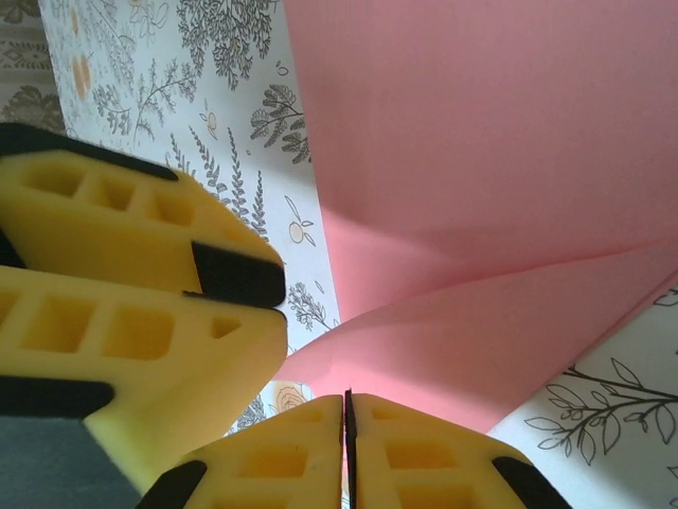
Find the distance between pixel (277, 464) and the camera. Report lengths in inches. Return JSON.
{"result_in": 2.7}
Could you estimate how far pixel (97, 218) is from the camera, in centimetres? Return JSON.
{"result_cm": 8.2}
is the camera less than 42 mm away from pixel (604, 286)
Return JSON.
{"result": false}
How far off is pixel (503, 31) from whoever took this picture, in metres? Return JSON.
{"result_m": 0.078}
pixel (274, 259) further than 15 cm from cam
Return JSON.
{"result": false}
